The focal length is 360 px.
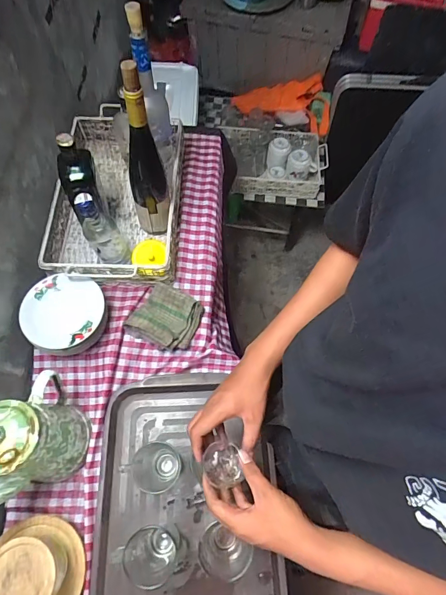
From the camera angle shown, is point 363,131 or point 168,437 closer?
point 168,437

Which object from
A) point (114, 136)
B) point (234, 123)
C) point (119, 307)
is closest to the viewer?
point (119, 307)

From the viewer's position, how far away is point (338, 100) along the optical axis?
1.32m

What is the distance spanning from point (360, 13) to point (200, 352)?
149.2cm

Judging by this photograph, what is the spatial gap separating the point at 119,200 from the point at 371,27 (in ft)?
4.00

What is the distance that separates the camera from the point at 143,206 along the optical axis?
0.74 metres

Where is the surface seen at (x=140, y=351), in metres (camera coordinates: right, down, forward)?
(-0.163, 0.108, 0.717)

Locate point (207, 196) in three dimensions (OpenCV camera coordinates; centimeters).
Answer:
(-3.8, -24.4, 87.1)

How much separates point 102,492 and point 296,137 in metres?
1.33

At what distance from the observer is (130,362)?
71.2 centimetres

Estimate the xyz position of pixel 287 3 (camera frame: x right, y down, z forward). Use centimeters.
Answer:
(24.3, -111.1, 136.3)

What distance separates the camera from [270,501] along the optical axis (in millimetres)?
414

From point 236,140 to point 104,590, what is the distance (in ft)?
4.36

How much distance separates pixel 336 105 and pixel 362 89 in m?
0.10

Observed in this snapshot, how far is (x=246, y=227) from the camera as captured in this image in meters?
1.68

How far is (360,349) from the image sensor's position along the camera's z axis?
301mm

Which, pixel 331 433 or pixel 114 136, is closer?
pixel 331 433

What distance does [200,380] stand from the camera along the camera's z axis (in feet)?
2.30

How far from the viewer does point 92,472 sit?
632 mm

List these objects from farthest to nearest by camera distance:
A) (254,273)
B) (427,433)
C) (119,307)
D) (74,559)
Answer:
(254,273) > (119,307) > (74,559) > (427,433)

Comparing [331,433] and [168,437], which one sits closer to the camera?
[331,433]

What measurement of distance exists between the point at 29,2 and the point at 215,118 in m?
1.05

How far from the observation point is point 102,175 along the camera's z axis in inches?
35.36
